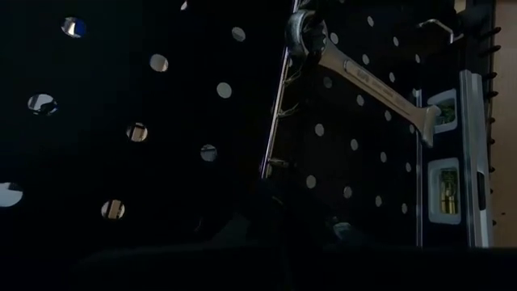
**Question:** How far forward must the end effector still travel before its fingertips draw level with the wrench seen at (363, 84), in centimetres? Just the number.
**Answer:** 5.8

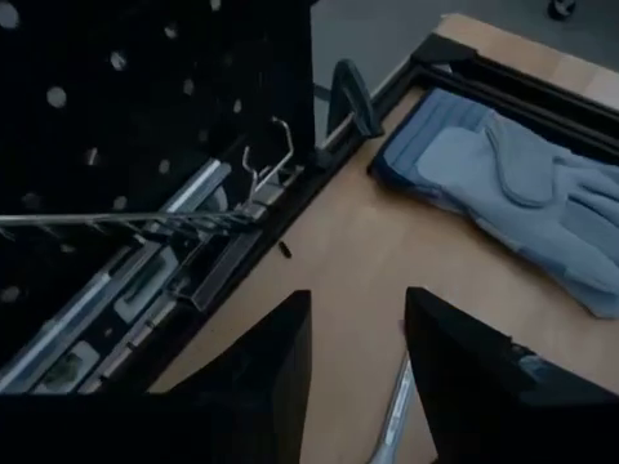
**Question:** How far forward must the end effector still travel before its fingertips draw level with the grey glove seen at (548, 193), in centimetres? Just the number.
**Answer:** 25.2

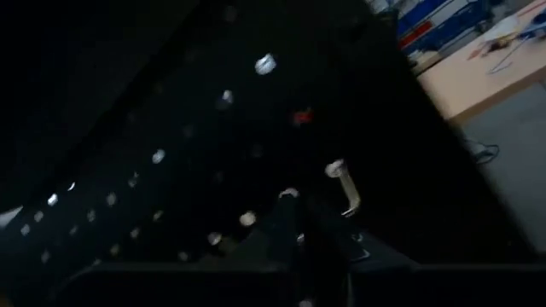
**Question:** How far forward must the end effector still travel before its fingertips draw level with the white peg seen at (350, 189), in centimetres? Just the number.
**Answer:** 2.4

